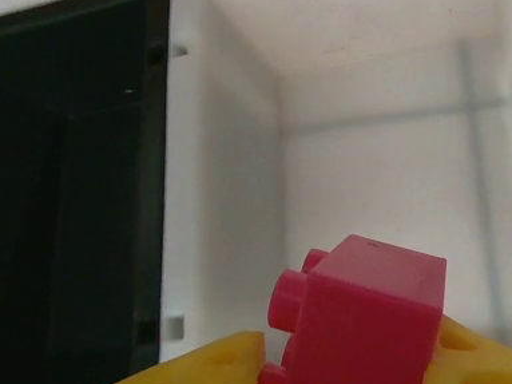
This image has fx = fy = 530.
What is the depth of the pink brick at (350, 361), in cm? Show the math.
Real size ≈ 1.9 cm
Edges: (285, 351), (424, 373)
Apparent size = √((424 − 285)² + (373 − 351)²) = 141 px
Depth = focal length × real size ÷ apparent size = 530 × 1.9 ÷ 141 = 7.1 cm
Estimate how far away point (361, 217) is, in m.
0.222
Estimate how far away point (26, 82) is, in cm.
24.1
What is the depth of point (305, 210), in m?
0.229
